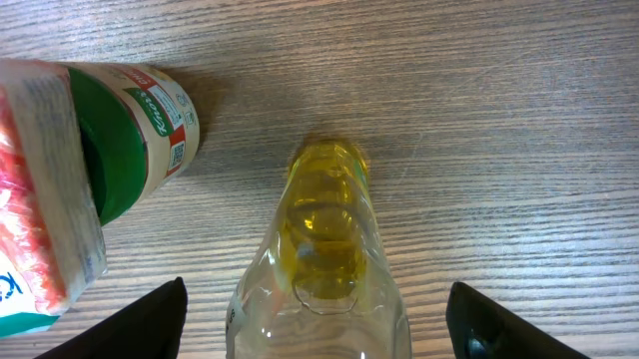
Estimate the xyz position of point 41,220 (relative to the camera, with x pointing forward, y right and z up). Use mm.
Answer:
(91, -78, -12)

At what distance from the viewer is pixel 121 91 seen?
0.127 m

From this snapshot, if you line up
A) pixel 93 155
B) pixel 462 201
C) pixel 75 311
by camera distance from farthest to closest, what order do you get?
pixel 75 311, pixel 462 201, pixel 93 155

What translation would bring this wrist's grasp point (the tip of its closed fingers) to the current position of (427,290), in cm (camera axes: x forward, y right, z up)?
(12.2, 7.5, -4.1)

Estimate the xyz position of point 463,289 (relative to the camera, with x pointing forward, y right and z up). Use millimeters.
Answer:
(87, 40, -30)

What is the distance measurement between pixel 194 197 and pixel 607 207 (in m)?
0.250

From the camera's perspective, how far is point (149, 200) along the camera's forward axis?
20.7 cm

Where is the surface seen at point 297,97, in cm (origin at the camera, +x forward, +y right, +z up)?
(17.9, -1.1, 4.5)

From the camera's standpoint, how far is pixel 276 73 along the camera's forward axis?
176 mm

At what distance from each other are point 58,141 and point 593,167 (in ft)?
0.818

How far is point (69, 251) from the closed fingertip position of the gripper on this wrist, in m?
0.078

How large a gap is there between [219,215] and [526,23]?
0.202 m

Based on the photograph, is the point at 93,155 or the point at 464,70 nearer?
the point at 93,155

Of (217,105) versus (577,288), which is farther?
(577,288)

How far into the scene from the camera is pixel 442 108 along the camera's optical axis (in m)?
0.176

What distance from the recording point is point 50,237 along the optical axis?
0.306 feet

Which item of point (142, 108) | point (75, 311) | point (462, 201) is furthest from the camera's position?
point (75, 311)

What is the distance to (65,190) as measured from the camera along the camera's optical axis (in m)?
0.098

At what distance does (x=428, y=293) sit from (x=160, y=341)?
18.2 cm

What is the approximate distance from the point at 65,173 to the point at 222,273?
0.143 meters

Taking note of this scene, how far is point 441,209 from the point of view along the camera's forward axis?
19.7 centimetres

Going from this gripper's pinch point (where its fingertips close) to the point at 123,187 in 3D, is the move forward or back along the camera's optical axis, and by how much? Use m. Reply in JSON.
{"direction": "forward", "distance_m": 0.024}

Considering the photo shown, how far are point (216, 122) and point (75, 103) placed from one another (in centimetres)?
8.7

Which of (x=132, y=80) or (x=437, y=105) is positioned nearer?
(x=132, y=80)

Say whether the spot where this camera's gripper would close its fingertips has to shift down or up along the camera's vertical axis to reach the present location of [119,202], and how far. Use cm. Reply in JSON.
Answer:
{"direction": "up", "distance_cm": 2.6}

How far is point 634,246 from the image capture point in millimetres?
197

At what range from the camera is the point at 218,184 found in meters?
0.200
